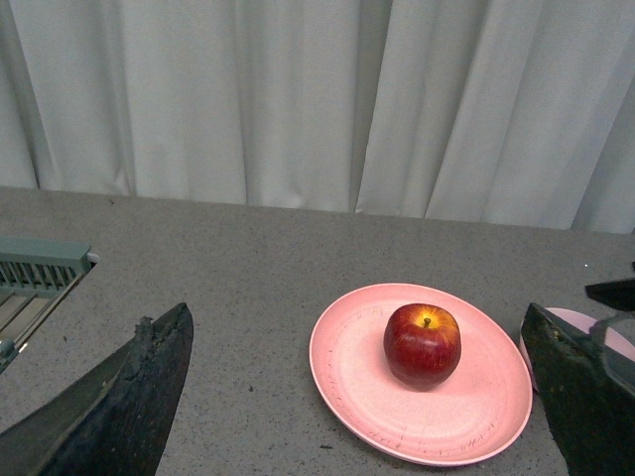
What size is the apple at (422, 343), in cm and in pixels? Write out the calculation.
Physical size ~ 8.4 cm
Endpoints: (422, 303), (422, 389)
Size in the image = 389 - 303 = 86 px
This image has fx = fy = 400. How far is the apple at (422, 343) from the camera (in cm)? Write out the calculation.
Distance from the camera = focal length * physical size / size in the image = 400 * 8.4 / 86 = 39.1 cm
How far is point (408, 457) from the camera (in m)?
0.325
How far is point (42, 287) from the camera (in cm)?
61.1
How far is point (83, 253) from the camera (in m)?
0.589
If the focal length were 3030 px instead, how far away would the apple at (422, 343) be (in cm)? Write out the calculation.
Distance from the camera = focal length * physical size / size in the image = 3030 * 8.4 / 86 = 296.0 cm
